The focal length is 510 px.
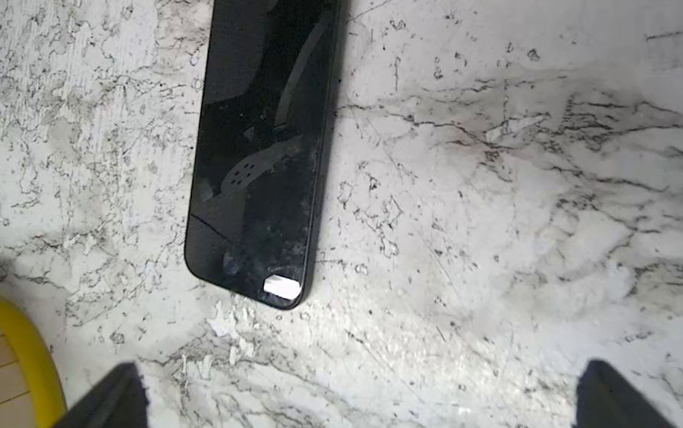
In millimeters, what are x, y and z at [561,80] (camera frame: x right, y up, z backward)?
(83, 47, -183)

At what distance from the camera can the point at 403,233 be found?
0.22 m

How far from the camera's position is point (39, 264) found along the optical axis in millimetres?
328

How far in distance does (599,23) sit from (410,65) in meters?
0.07

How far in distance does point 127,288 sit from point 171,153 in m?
0.07

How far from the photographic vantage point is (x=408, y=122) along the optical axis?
0.698ft

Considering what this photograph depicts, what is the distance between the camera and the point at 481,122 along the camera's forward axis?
19.9 cm

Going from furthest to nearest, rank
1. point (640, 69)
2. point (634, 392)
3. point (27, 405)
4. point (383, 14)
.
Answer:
point (27, 405) > point (383, 14) > point (640, 69) > point (634, 392)

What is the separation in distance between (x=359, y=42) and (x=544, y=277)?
117mm

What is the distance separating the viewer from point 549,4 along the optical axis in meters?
0.18

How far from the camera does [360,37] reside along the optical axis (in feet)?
0.71

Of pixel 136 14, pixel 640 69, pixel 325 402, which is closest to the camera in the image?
pixel 640 69

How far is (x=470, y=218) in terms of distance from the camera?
206 millimetres

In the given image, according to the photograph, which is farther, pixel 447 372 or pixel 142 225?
pixel 142 225

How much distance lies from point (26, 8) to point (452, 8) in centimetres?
27.9

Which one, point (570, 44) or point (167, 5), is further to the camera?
point (167, 5)

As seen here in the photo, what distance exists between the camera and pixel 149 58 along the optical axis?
0.899ft

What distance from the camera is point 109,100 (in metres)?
0.29

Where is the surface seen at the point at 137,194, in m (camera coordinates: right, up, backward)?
(-0.112, 0.012, -0.287)

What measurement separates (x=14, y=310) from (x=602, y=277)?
33.1 cm

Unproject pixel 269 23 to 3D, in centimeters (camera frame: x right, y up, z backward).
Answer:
(-3.4, 8.4, -22.7)
